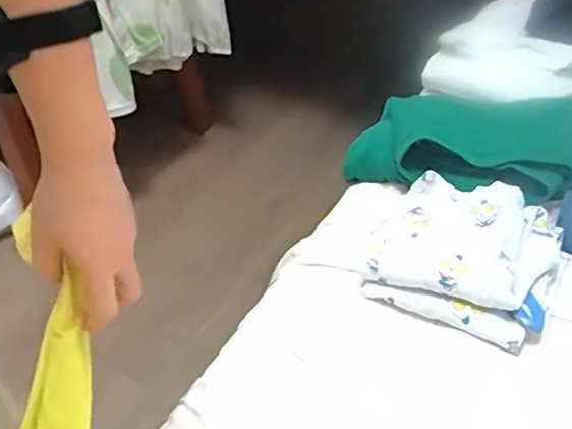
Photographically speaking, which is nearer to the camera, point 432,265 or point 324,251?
point 432,265

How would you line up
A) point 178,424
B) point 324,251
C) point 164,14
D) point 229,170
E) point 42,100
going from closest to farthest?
point 42,100 < point 178,424 < point 324,251 < point 164,14 < point 229,170

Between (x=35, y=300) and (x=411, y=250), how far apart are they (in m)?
1.11

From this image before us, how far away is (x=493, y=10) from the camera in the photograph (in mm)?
1010

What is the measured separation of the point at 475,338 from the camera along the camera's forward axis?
56.0cm

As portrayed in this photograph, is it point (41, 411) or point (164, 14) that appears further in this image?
point (164, 14)

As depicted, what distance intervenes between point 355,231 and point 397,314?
0.440 feet

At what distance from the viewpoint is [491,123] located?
75.0 centimetres

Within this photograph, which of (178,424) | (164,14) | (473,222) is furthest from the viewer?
(164,14)

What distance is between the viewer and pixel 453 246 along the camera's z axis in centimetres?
59.0

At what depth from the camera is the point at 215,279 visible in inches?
53.75

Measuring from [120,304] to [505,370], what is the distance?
338 millimetres

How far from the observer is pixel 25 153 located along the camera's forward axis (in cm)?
131.1

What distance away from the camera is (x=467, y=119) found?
0.75m

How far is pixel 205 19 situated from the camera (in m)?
1.43

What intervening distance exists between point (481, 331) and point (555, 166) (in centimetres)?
22.0

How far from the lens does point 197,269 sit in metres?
1.39

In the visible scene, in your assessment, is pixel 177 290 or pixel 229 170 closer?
pixel 177 290

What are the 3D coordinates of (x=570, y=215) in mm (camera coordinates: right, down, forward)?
(303, 1, 641)

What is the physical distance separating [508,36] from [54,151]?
75.2 cm

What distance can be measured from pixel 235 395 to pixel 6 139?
969mm

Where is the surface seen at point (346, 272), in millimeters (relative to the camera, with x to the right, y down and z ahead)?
(65, 62, 653)

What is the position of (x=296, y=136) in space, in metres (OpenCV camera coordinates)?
(0.030, -0.218, 1.696)
